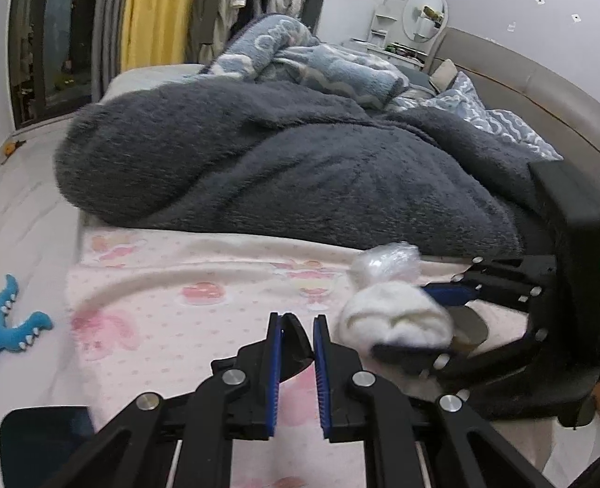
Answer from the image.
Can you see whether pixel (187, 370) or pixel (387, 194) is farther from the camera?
Measured from the camera, the farther of pixel (187, 370) and pixel (387, 194) is pixel (387, 194).
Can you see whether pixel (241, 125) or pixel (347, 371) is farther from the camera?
Measured from the camera, the farther of pixel (241, 125) and pixel (347, 371) is pixel (241, 125).
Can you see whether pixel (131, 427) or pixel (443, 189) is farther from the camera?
Measured from the camera, the farther of pixel (131, 427) and pixel (443, 189) is pixel (443, 189).
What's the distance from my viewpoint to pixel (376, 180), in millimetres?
From where the picture was taken, pixel (376, 180) is about 256 millimetres away.
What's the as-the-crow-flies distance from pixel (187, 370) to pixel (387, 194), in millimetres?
The 3D distance between pixel (187, 370) and pixel (387, 194) comes to 217 millimetres.
